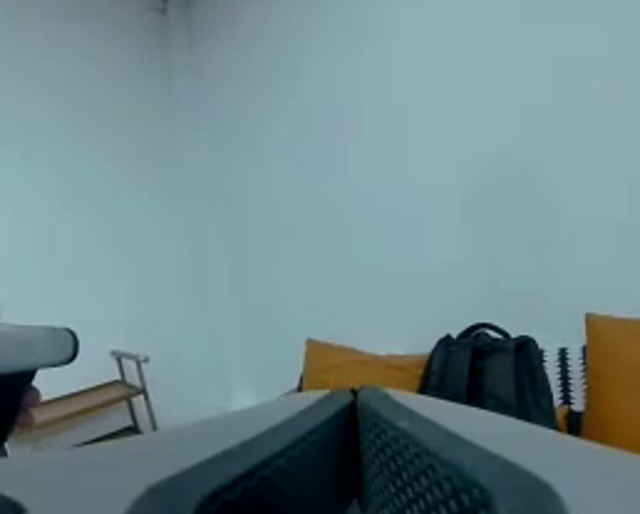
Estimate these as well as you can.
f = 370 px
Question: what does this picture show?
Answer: it shows a gripper in front of a pale surface, with orange cushions, a dark backpack and some wooden furniture against a plain wall.

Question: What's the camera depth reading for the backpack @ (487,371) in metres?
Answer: 0.819 m.

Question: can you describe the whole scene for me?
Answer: the camera looks past dark gripper fingers toward a plain pale wall. along the lower part of the view there's a dark backpack sitting between orange cushions, and a wooden piece of furniture stands off to the left. at the left edge there's also a pale, rounded object with what looks like part of a hand near it.

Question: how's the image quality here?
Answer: it's a bit soft and low-res, with dim, bluish lighting.

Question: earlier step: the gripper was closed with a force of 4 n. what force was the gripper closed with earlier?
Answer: it was closed with a force of 4 n.

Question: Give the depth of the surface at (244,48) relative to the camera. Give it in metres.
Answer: 1.509 m.

